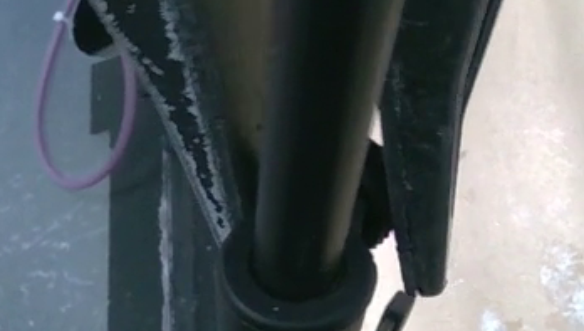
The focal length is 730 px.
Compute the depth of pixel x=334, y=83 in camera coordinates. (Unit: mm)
The camera is 64 mm from pixel x=334, y=83.
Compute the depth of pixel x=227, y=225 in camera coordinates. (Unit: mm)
The camera is 107 mm from pixel x=227, y=225.
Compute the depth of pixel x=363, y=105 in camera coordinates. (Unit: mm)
The camera is 67 mm from pixel x=363, y=105.
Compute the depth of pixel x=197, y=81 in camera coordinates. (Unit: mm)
The camera is 92 mm from pixel x=197, y=81.
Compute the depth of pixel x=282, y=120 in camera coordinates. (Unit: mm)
The camera is 68 mm from pixel x=282, y=120.
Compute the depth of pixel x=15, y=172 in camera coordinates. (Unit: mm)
The camera is 593 mm from pixel x=15, y=172.
